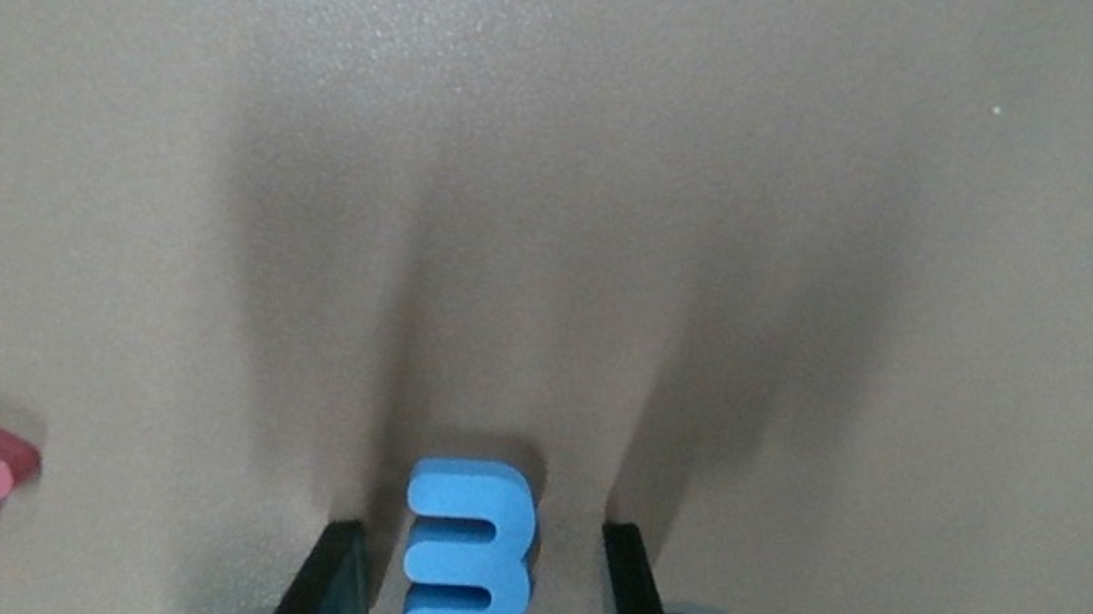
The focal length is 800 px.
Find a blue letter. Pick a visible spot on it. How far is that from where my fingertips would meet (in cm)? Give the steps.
Where the fingertips would meet: at (484, 561), depth ≈ 16.4 cm
Blue letter: at (475, 527), depth ≈ 15.6 cm
Forward = object depth - fingertip depth = 15.6 - 16.4 = -0.8 cm
Right of the fingertips ≈ -0.1 cm
Down from the fingertips ≈ -1.0 cm
Total distance = √(forward² + right² + down²) = √((-0.8)² + (-0.1)² + (-1.0)²) = 1.3 cm
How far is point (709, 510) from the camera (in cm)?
15.9
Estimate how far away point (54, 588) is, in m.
0.15
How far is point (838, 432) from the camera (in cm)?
15.8
